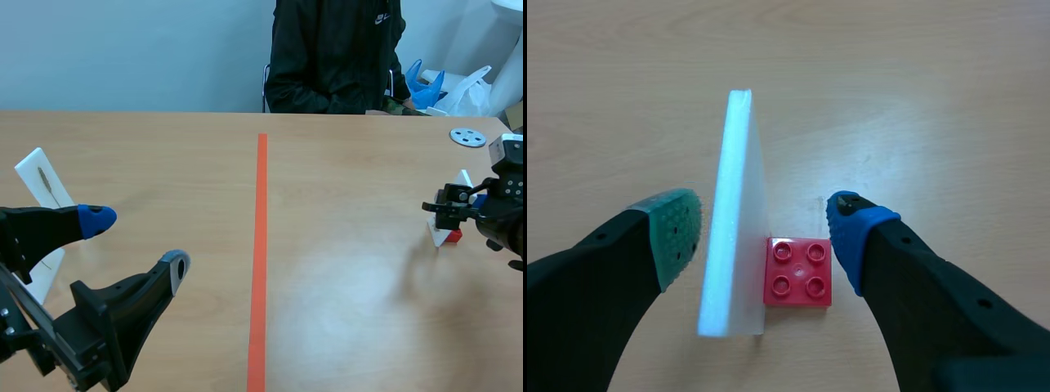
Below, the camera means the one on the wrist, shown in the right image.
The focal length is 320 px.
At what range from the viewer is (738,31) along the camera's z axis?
266 millimetres

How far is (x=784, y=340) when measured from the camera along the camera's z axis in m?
0.167

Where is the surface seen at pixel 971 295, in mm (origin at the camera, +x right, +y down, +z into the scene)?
(41, 24, 73)

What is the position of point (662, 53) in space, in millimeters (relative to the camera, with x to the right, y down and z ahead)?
(-107, -115, 257)

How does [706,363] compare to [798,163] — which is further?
[798,163]

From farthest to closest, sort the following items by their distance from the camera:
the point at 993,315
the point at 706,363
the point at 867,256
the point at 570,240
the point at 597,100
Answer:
the point at 597,100 > the point at 570,240 > the point at 706,363 > the point at 867,256 > the point at 993,315

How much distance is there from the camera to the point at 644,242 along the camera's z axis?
0.339 feet

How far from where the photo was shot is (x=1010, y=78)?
0.777 ft

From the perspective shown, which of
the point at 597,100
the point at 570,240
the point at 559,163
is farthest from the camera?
the point at 597,100

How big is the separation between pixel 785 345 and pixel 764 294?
0.032 metres

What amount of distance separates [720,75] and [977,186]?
19.9cm

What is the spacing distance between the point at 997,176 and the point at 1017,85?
83mm

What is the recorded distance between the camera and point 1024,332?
0.208 feet

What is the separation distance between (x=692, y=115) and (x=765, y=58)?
0.246ft

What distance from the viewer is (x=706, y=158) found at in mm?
215

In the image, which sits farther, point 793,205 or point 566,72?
point 566,72

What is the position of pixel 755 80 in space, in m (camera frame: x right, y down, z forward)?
(-0.029, -0.087, 0.242)

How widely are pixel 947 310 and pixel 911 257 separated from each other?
0.057 ft

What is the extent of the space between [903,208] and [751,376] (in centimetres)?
12.7

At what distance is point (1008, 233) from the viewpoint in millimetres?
188

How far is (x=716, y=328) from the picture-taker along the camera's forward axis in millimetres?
75

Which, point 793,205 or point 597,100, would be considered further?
point 597,100

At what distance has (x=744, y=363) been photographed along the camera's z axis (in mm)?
163
